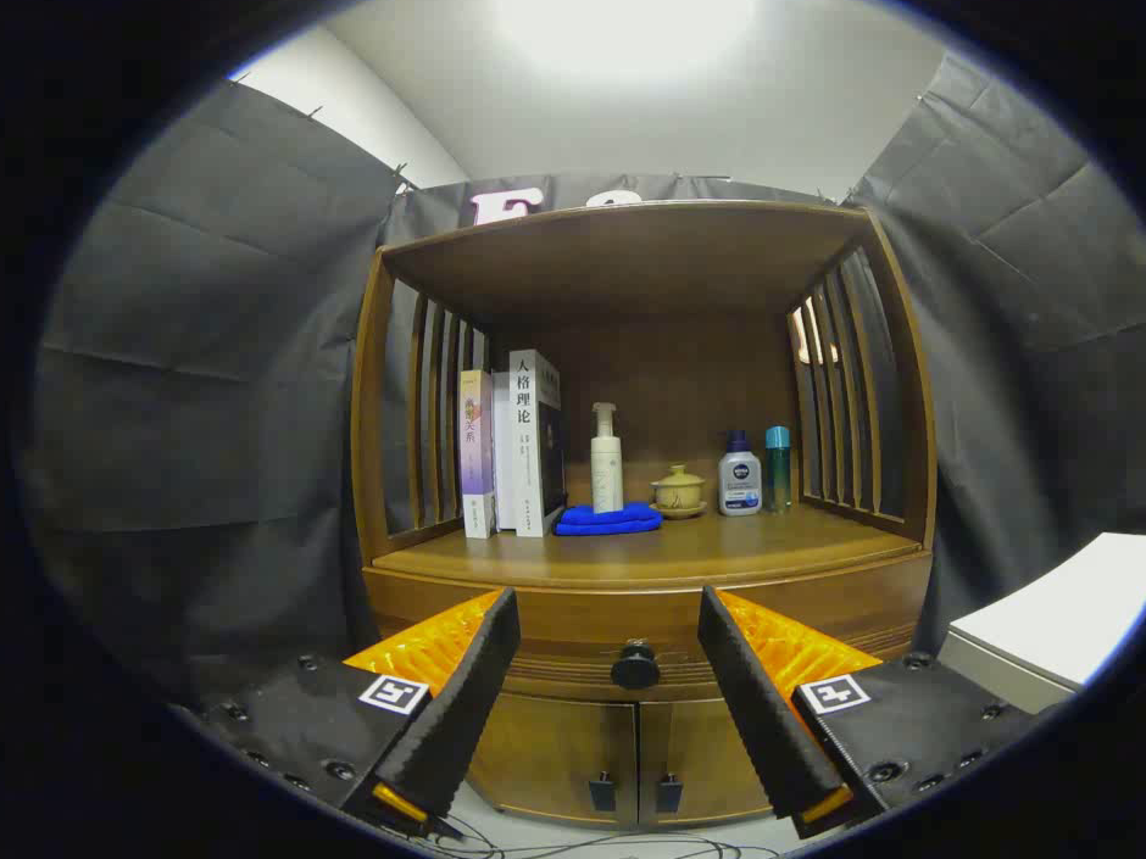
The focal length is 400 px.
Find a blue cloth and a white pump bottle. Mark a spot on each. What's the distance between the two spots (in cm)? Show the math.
Blue cloth: at (585, 522), depth ≈ 47.8 cm
White pump bottle: at (606, 446), depth ≈ 55.4 cm
Offset in the image plane ≈ 10.7 cm
Depth offset = 55.4 - 47.8 = 7.6 cm
Distance = √(offset in the image plane² + depth offset²) = √(10.7² + 7.6²) = 13.1 cm
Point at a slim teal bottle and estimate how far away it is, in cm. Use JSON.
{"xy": [774, 491], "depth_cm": 54.7}
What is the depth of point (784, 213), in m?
0.314
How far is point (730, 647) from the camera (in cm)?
10.5
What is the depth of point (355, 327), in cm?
89.7
